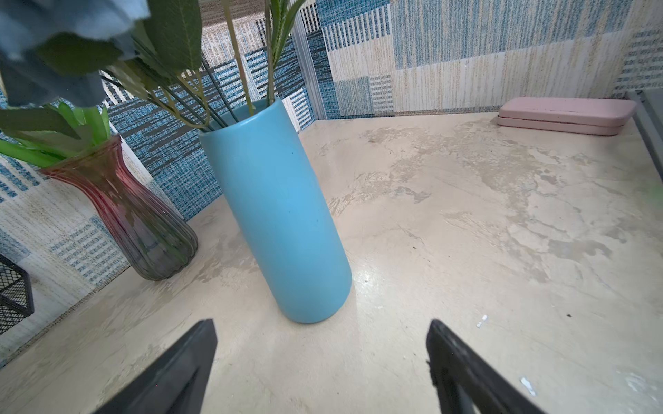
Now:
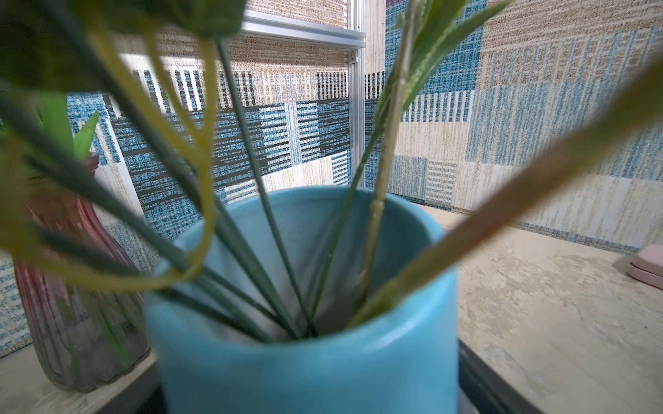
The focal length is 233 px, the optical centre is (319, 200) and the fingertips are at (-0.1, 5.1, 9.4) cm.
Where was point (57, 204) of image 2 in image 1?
[109, 169]
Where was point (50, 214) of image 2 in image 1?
[108, 176]
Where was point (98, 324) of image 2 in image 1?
[163, 244]
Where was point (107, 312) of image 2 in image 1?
[166, 237]
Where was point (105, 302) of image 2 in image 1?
[161, 229]
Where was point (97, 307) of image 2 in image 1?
[158, 232]
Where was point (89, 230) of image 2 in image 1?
[131, 184]
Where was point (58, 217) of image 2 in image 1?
[112, 177]
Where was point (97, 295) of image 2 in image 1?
[155, 226]
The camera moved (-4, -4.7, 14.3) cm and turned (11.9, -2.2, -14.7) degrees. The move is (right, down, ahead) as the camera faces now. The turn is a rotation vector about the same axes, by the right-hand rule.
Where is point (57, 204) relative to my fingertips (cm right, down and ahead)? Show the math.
Same point in image 1: (109, 169)
Lens distortion: small
With the camera's turn undone = (109, 169) rotated by (-11.9, 2.2, 14.7) degrees = (138, 169)
Disparity in x = 138 - 57 = 81 px
Pixels from centre = 138 - 319 = -181 px
Depth = (focal length * move right - pixels from centre * move ahead) / disparity = (233 * (-4) - (-181) * 14.3) / 81 = (-932 - (-2588.3)) / 81 = 1656.3 / 81 = 20.4 cm
Right of the camera = (x - centre x) * depth / focal length = (57 - 319) * 20.4 / 233 = -22.9 cm
Down from the camera = (y - centre y) * depth / focal length = (204 - 200) * 20.4 / 233 = 0.4 cm
Offset = (right, down, depth) - fingertips = (-22.9, 0.4, 20.4) - (-0.1, 5.1, 9.4) = (-22.8, -4.7, 11.0) cm
Would closing now pinch that exact spot? no
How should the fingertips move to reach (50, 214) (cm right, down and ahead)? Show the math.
Same point in image 1: (108, 176)
Lens distortion: small
With the camera's turn undone = (108, 176) rotated by (-11.9, 2.2, 14.7) degrees = (134, 175)
Disparity in x = 134 - 50 = 84 px
Pixels from centre = 134 - 319 = -185 px
Depth = (focal length * move right - pixels from centre * move ahead) / disparity = (233 * (-4) - (-185) * 14.3) / 84 = (-932 - (-2645.5)) / 84 = 1713.5 / 84 = 20.4 cm
Right of the camera = (x - centre x) * depth / focal length = (50 - 319) * 20.4 / 233 = -23.6 cm
Down from the camera = (y - centre y) * depth / focal length = (214 - 200) * 20.4 / 233 = 1.2 cm
Offset = (right, down, depth) - fingertips = (-23.6, 1.2, 20.4) - (-0.1, 5.1, 9.4) = (-23.5, -3.9, 11.0) cm
Would closing now pinch that exact spot? no
